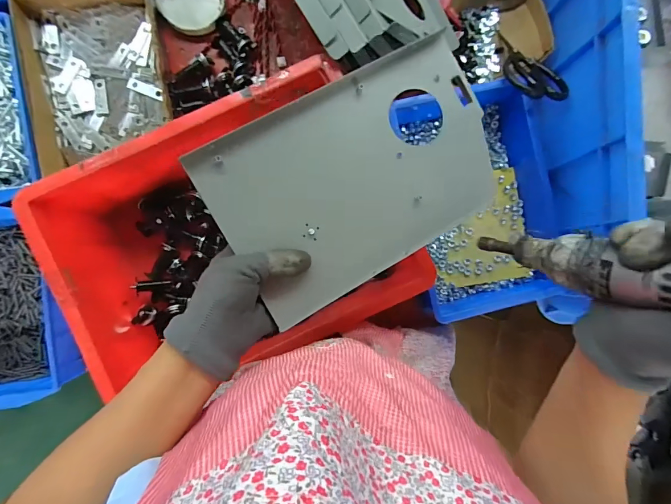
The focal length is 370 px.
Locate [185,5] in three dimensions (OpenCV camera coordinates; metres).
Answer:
(-0.230, -0.379, 0.573)

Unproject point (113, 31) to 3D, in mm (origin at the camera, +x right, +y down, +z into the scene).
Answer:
(-320, -318, 537)

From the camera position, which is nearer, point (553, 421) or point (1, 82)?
point (553, 421)

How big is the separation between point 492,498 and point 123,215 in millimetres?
586

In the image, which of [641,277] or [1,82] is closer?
[641,277]

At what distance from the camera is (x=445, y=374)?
0.43 metres

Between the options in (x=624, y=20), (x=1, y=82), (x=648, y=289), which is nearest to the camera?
(x=648, y=289)

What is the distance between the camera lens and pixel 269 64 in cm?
57.7

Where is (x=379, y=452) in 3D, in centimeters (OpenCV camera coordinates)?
(2.3, 10.4, 19.2)

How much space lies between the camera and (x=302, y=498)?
119 millimetres

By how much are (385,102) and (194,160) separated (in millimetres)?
180

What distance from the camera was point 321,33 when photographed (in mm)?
418

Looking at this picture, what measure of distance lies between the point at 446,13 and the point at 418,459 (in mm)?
581

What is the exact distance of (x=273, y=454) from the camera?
0.451ft

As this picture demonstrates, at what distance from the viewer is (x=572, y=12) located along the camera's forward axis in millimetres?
491

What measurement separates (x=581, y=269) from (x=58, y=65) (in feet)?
2.27

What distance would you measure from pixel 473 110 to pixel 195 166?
0.26m

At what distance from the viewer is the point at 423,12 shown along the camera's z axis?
0.52 metres

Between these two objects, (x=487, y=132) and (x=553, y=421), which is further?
(x=487, y=132)

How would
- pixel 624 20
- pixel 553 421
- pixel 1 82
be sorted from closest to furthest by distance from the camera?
pixel 553 421 < pixel 624 20 < pixel 1 82

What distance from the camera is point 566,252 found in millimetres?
261

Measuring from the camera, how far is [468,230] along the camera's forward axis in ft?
1.80

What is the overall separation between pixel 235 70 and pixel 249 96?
0.531 ft
